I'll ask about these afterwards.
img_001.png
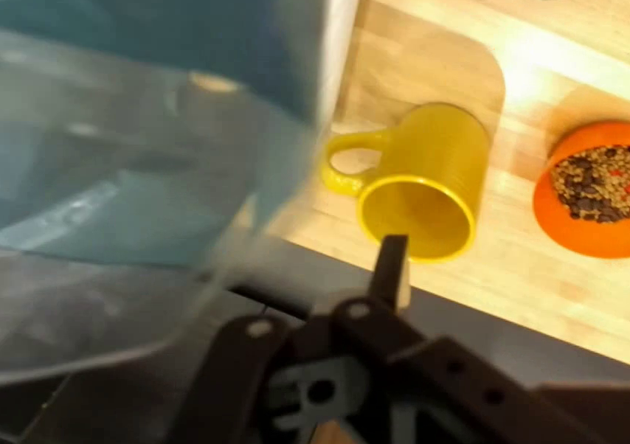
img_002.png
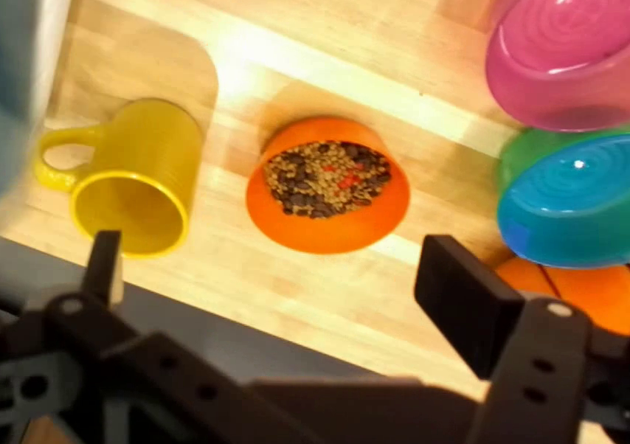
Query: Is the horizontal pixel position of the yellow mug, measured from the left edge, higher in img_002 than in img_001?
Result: No
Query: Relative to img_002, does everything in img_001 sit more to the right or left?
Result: Right
